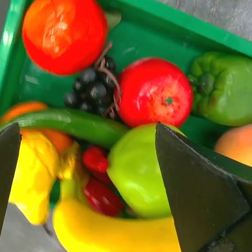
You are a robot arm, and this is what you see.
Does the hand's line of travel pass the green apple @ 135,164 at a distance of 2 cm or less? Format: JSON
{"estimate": false}

